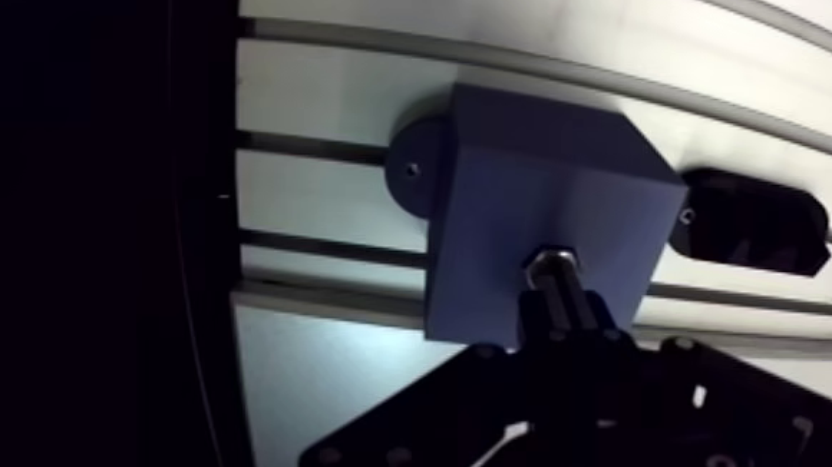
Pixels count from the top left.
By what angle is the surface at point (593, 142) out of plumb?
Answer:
roughly 1°
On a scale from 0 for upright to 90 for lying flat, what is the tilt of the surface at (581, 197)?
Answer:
roughly 89°
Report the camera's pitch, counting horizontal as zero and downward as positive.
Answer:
roughly 59°
